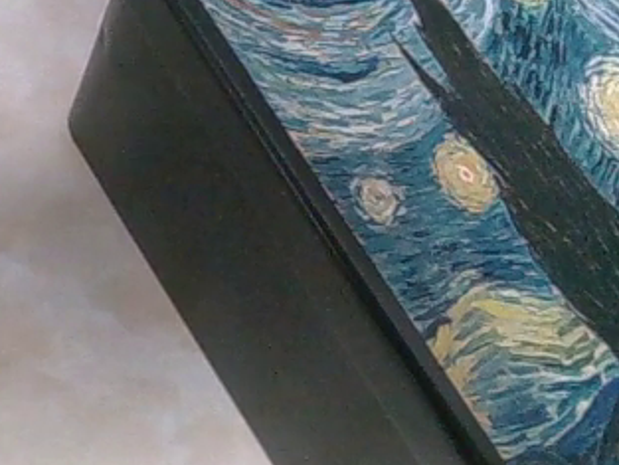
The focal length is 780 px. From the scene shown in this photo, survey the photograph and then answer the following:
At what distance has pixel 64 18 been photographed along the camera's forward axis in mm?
222

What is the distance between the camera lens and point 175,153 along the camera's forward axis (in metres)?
0.166

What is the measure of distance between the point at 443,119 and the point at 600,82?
0.046 meters

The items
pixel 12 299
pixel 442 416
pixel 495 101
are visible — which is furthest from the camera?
pixel 12 299

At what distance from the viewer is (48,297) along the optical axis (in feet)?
0.639

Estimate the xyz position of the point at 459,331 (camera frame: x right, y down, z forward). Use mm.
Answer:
(26, 17, 141)

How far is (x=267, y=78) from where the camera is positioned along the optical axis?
0.141m

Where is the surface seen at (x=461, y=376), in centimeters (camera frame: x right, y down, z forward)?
(2.6, 2.5, 13.8)

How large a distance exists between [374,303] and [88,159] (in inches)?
4.17

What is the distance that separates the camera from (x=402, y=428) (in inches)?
5.68

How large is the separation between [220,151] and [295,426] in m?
0.073

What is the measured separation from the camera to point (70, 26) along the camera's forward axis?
0.222m

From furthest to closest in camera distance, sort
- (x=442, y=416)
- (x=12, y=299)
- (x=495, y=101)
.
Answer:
(x=12, y=299) → (x=495, y=101) → (x=442, y=416)

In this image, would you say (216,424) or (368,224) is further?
(216,424)

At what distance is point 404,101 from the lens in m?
0.153

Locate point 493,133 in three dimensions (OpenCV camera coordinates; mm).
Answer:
(37, -20, 160)

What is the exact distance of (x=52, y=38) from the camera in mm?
218

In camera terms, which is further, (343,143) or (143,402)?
(143,402)

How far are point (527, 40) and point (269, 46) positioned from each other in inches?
2.47

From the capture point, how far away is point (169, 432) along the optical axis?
0.198m

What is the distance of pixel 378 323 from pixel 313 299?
1.6cm

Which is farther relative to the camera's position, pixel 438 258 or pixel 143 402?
pixel 143 402
